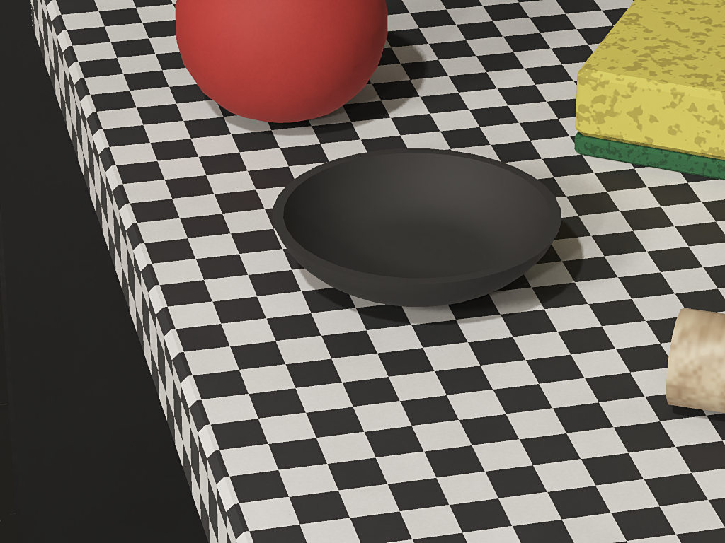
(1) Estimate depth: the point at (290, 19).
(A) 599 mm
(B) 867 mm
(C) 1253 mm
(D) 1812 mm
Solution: (B)
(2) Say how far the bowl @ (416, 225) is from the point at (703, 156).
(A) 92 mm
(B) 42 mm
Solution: (A)
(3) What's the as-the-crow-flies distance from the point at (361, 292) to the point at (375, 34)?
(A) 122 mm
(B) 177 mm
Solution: (A)
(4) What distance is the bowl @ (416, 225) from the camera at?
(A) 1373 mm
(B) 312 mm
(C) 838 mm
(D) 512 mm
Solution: (C)
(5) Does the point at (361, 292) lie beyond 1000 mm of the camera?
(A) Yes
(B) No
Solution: (B)
